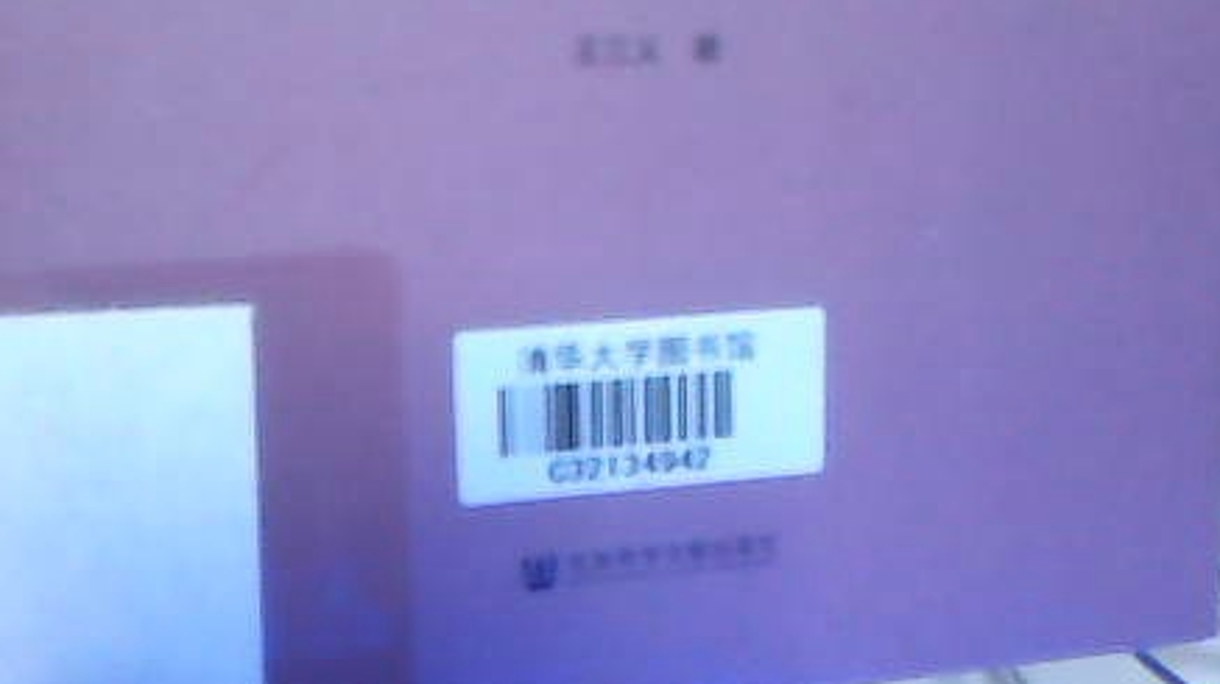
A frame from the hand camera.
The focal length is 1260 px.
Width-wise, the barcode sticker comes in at 1.9cm.
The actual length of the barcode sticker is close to 4.1cm.
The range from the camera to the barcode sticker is 13.6cm.
